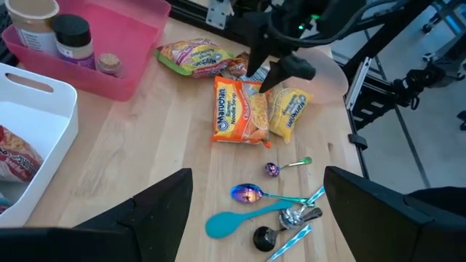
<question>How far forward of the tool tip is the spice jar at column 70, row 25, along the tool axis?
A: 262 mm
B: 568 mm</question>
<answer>A</answer>
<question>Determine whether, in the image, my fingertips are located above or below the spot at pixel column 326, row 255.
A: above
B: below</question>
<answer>A</answer>
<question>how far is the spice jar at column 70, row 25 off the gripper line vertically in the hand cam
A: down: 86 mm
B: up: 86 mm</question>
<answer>B</answer>
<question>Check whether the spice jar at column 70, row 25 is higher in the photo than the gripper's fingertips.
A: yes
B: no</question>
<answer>A</answer>
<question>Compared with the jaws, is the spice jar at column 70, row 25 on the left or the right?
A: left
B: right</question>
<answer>A</answer>
